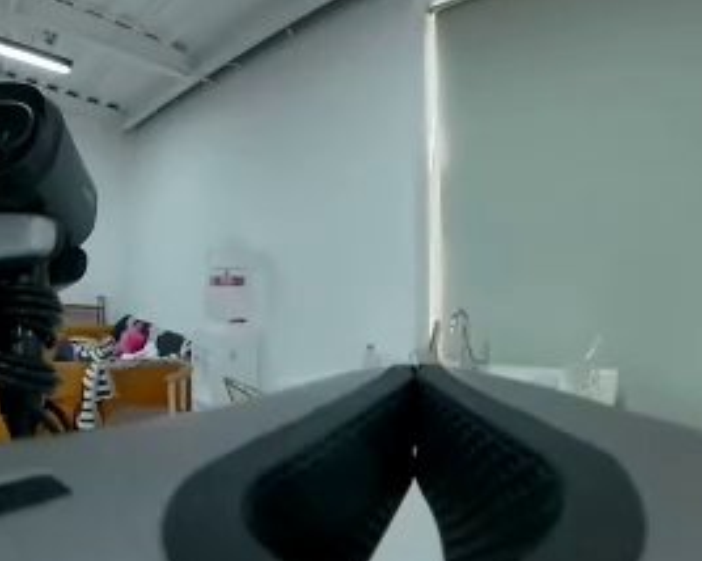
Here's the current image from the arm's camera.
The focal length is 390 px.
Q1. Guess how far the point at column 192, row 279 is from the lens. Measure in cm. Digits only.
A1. 303.1

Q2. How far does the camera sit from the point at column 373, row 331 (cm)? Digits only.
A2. 185.5

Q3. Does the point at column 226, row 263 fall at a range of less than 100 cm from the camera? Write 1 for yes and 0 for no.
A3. 0

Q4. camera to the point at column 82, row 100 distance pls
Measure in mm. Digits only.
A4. 3806

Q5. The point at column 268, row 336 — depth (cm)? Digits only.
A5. 237.8

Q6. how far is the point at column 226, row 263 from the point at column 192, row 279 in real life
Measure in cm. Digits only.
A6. 87.5

